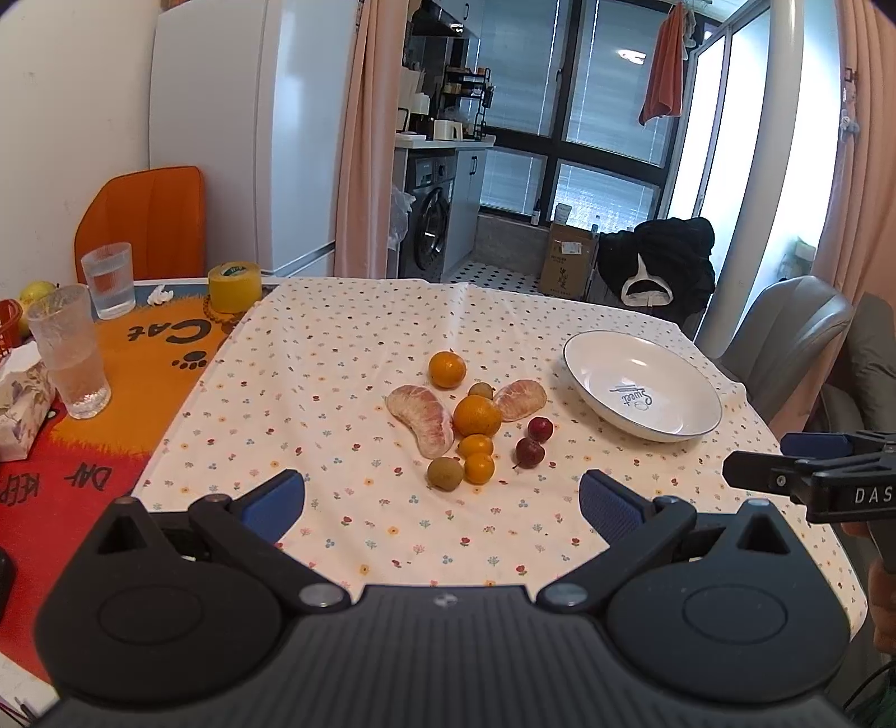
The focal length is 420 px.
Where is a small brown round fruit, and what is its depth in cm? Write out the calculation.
Position in the image: (443, 474)
Opposite edges: (429, 465), (460, 481)
Span in pixels = √((460 − 429)² + (481 − 465)²) = 35 px
Physical span ≈ 2.8 cm
Distance = focal length × physical span ÷ span in pixels = 420 × 2.8 ÷ 35 = 33.6 cm
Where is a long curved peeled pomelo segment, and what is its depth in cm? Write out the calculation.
Position in the image: (415, 405)
Opposite edges: (410, 428), (441, 405)
Span in pixels = √((441 − 410)² + (428 − 405)²) = 39 px
Physical span ≈ 3.5 cm
Distance = focal length × physical span ÷ span in pixels = 420 × 3.5 ÷ 39 = 37.7 cm
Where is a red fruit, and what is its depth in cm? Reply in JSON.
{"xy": [539, 425], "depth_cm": 37.6}
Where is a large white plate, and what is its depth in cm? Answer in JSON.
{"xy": [642, 387], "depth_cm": 47.8}
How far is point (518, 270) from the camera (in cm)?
290.6
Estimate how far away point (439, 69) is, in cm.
231.8
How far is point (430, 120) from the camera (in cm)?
184.6
